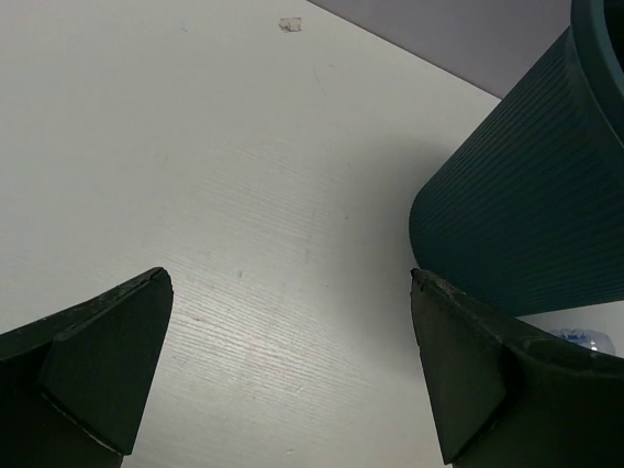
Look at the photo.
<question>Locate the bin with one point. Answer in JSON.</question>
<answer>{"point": [544, 204]}</answer>
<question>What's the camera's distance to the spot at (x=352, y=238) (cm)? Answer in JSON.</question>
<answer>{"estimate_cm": 41.4}</answer>
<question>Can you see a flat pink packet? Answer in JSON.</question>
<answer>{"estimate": false}</answer>
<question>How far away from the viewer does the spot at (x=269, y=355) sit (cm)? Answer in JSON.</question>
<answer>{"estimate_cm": 35.0}</answer>
